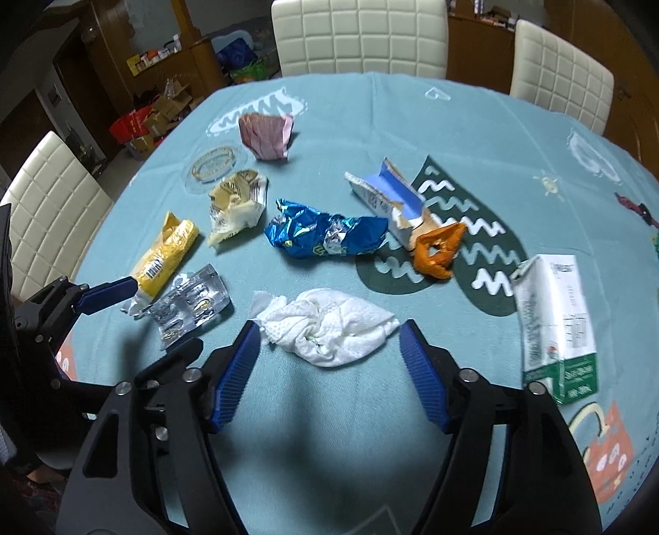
Query: What distance separates pixel column 170, row 219 from the camera (inches)? Reply in plain English.
Result: It's roughly 8.1in from the lens.
Query: What distance separates the crumpled white tissue located at column 329, row 329 from the camera (inches)? Reply in plain English.
Result: The camera is 5.6in from the crumpled white tissue located at column 329, row 329.
Query: Could you check if the teal tablecloth located at column 329, row 123 is closer to the camera than 6in? Write 1 for yes and 0 for no.
Result: 0
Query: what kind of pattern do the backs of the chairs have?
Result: a grid of padded squares
Query: I'm wondering how far the teal tablecloth located at column 329, row 123 is from the crumpled white tissue located at column 329, row 329. (Unit: inches) Reply in plain English.
Result: Somewhere around 10.4in.
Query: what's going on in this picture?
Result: black gripper jaws with blue pads reach over a cloth-covered table scattered with crumpled wrappers, a tissue and a flattened carton, with pale chairs around it.
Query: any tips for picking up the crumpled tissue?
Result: pinch it gently so it doesn't tear
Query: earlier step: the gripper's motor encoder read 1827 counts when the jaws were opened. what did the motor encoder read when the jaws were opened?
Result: it read 1827 counts.
